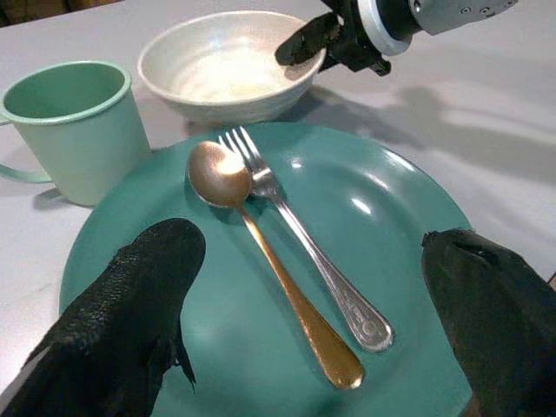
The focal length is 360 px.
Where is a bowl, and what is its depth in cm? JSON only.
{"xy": [213, 67], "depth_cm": 35.6}
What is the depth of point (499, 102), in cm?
35.8
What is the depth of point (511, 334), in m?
0.07
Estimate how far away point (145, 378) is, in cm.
6.7
